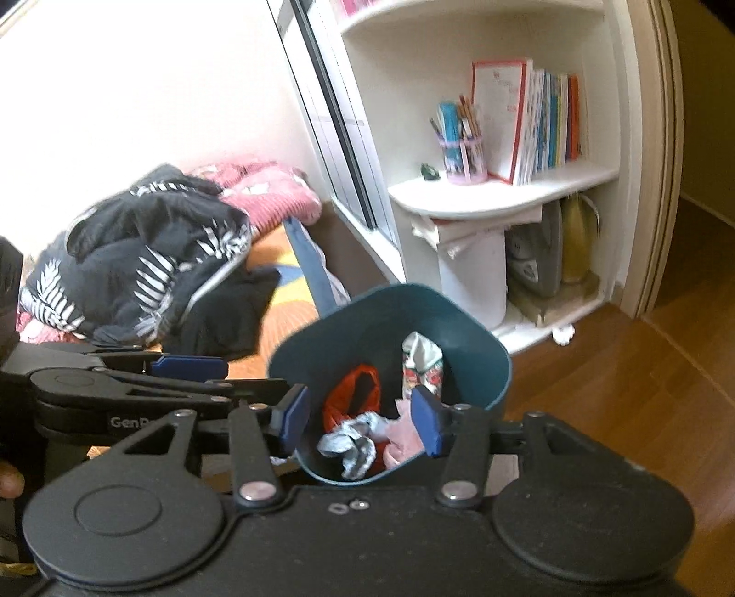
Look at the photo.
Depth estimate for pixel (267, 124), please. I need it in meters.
1.494 meters.

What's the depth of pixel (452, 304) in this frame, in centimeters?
37.5 centimeters.

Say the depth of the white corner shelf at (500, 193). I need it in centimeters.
62.0 centimeters.

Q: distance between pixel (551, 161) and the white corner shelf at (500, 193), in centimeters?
19.9 centimeters.

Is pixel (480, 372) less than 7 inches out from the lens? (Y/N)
N.

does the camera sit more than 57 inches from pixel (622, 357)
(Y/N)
N.

